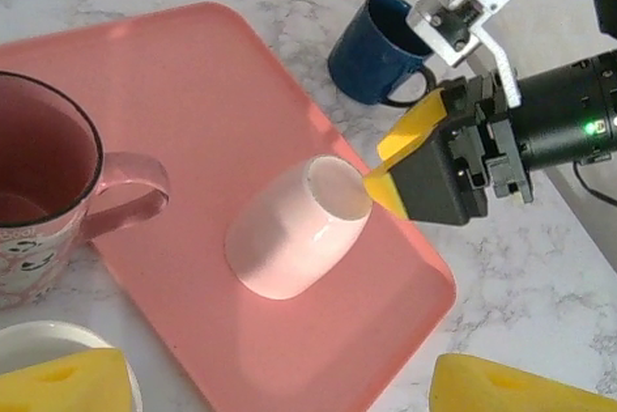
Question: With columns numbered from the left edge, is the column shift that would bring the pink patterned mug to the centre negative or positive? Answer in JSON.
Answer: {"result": "positive"}

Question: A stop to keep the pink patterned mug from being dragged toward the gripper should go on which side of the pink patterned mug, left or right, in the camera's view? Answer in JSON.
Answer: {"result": "right"}

